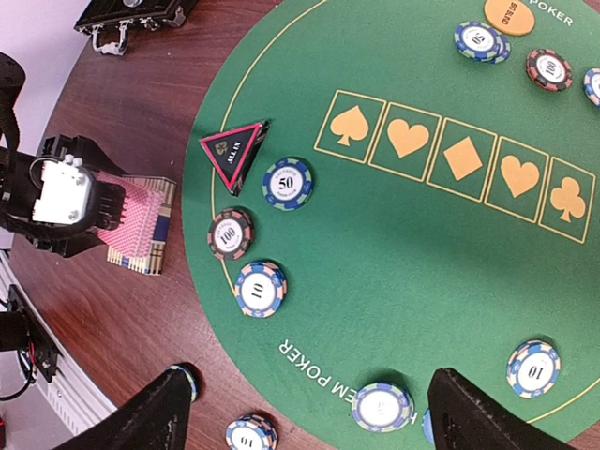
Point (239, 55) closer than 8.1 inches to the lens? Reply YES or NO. NO
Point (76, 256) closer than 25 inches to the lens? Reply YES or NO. YES
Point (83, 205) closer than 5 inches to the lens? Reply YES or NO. NO
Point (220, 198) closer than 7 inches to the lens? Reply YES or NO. NO
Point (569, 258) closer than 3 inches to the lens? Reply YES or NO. NO
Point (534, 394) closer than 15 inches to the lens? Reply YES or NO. YES
